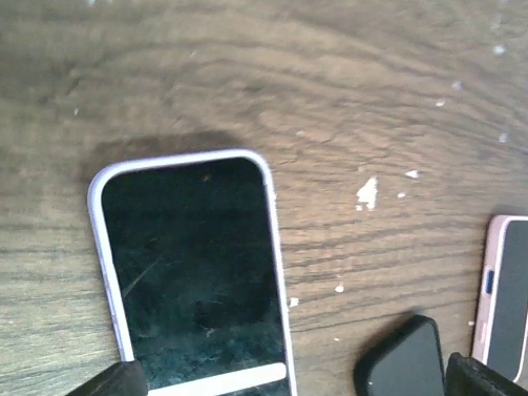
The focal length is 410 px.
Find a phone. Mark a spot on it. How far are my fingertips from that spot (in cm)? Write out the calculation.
Where the fingertips would meet: pixel (295, 383), depth ~ 9.5 cm
Phone: pixel (185, 224), depth ~ 16.4 cm
Ahead = object depth - fingertip depth = 16.4 - 9.5 = 6.9 cm
Right of the fingertips ~ -4.3 cm
Down from the fingertips ~ -3.8 cm
Straight-line distance = sqrt(ahead**2 + right**2 + down**2) = sqrt(6.9**2 + (-4.3)**2 + (-3.8)**2) = 9.0 cm
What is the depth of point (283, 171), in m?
0.204
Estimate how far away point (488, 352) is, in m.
0.331
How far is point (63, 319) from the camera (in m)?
0.152
